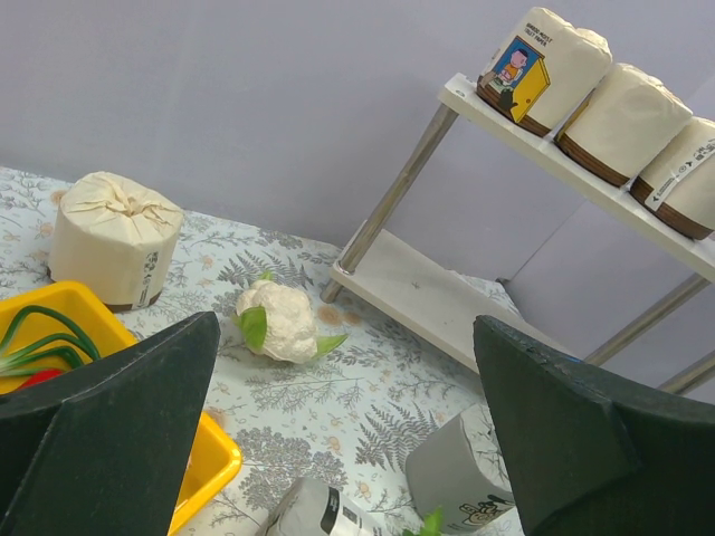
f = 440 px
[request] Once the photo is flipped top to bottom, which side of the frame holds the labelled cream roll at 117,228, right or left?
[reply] left
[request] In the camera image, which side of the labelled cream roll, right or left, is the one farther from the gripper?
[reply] left
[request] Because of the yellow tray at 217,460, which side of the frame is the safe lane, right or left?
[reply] right
